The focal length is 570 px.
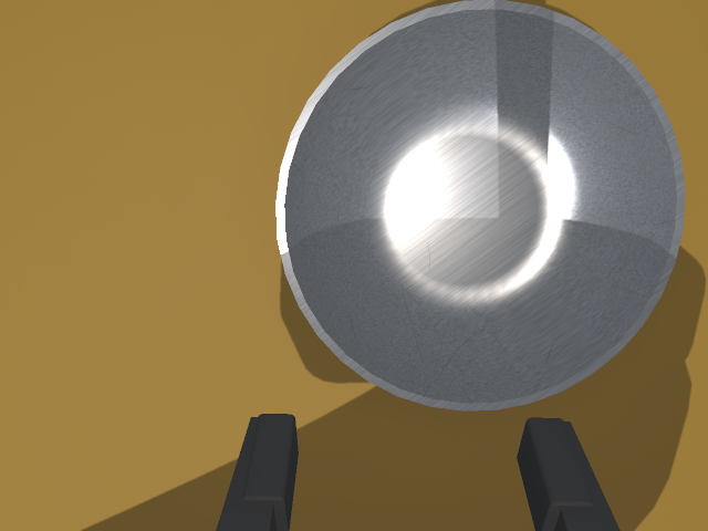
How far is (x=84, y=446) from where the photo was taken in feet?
0.796

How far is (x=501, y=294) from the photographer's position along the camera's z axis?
231 millimetres

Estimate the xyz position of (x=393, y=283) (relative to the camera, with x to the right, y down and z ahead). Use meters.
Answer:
(0.016, 0.007, 0.229)

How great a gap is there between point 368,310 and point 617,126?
0.113 metres

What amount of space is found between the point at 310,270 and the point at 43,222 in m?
0.112

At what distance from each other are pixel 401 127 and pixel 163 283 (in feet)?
0.376

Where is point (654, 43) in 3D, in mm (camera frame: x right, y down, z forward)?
(117, -86, 221)

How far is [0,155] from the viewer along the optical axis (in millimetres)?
224

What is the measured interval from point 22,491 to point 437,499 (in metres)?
0.180

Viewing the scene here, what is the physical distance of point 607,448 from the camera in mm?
246

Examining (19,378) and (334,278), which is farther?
(19,378)

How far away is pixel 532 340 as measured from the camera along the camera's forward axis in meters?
0.222

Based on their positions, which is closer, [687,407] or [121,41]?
[121,41]

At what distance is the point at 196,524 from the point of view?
24.9cm

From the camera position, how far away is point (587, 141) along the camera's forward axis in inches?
8.42

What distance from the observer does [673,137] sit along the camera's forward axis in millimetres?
194
